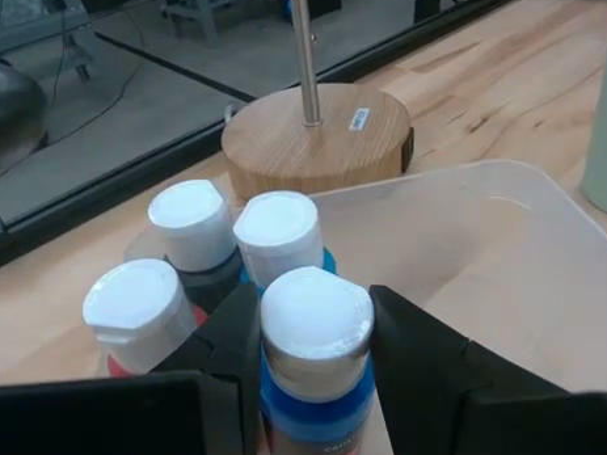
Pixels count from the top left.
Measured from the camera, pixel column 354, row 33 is 314.9 cm away.
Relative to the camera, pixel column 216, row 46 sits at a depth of 334.4 cm.
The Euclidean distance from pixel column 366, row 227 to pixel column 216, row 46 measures 351.3 cm.
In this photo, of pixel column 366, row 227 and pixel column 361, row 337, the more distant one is pixel column 366, row 227.
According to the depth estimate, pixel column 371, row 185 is 19.8 cm from the camera.
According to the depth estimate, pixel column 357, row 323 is 9.5 cm from the camera.
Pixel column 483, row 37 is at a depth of 49.0 cm.
